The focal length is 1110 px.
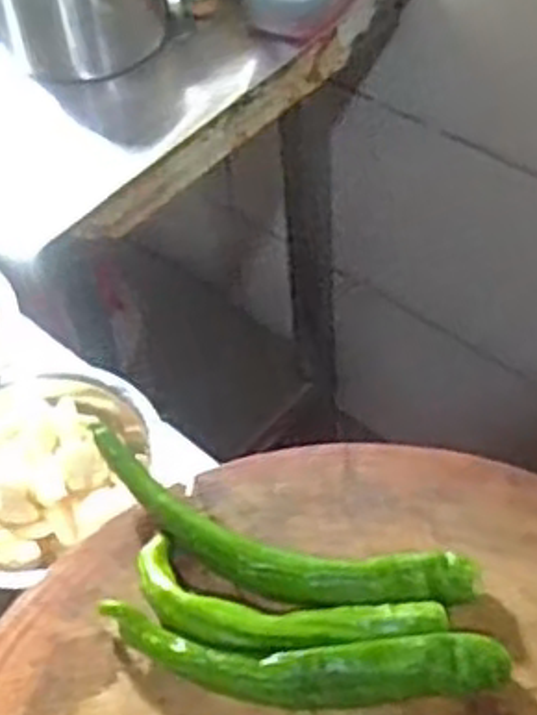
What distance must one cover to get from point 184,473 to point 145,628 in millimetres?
147

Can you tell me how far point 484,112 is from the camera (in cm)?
111.1

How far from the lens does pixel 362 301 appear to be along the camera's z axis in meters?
1.410

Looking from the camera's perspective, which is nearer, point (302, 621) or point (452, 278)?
point (302, 621)

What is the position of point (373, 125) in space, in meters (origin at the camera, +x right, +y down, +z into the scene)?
(0.113, -0.252, 1.208)

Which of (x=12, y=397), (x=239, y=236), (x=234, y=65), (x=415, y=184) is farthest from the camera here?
(x=239, y=236)

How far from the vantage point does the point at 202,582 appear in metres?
0.558

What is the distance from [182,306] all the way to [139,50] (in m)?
0.633

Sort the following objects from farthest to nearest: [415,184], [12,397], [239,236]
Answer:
[239,236] > [415,184] > [12,397]

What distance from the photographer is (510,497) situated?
57.4 cm

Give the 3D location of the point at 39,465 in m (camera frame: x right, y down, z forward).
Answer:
(-0.130, 0.061, 0.629)

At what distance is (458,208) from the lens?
1.224 meters

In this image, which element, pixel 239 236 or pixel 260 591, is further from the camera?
pixel 239 236

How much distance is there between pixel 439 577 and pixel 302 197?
2.797 ft

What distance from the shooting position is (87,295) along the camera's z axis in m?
1.027

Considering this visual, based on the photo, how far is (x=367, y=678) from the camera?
1.650ft

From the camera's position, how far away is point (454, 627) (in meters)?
0.531

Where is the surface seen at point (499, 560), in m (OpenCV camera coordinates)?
(0.114, 0.100, 0.556)

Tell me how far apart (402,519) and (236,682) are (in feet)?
0.405

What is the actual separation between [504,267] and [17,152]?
21.63 inches

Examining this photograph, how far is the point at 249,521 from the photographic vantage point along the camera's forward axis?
57.5 centimetres

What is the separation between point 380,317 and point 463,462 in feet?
2.734

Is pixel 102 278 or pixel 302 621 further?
pixel 102 278
